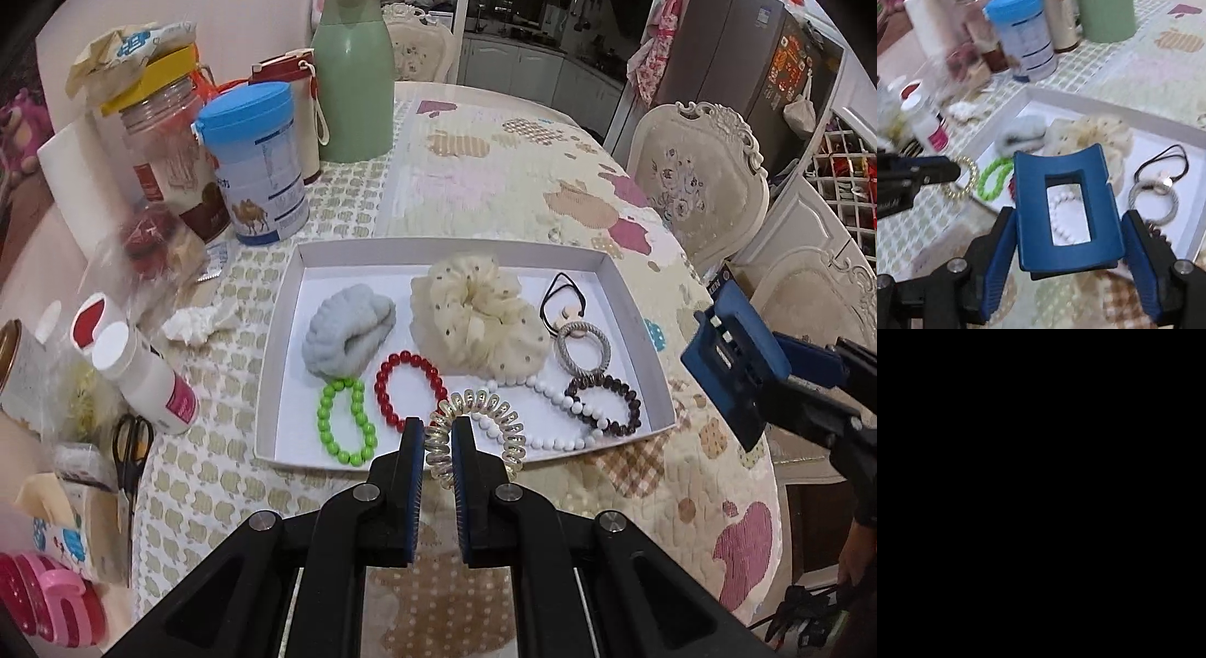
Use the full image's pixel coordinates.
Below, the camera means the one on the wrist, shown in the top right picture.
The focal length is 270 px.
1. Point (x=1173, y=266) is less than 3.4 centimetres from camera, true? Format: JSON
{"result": false}
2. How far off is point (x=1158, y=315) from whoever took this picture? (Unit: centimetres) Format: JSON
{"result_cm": 6.4}
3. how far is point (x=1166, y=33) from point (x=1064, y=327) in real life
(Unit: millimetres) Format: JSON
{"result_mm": 613}
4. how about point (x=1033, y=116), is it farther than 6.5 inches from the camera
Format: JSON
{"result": true}
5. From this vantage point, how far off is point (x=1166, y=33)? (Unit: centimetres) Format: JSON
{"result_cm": 51.6}
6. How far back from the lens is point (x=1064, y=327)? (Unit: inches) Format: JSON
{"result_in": 9.4}
